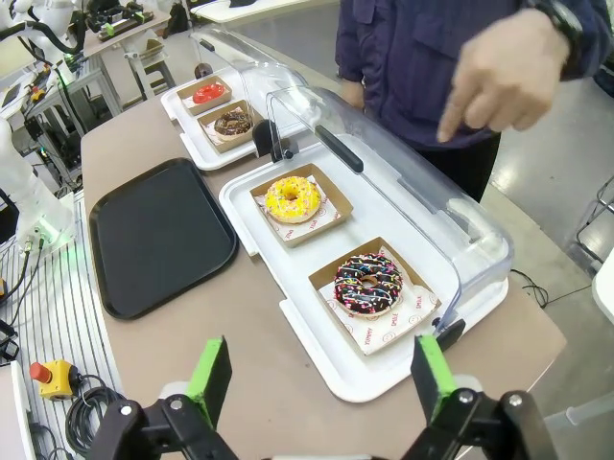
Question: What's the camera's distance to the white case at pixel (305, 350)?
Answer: 45.2 cm

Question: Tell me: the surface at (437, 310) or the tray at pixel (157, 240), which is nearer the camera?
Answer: The surface at (437, 310)

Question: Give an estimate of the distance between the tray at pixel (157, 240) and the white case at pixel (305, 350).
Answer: 34.9 cm

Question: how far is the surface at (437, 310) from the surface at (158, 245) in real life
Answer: 48.3 cm

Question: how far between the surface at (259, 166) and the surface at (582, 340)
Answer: 146.2 cm

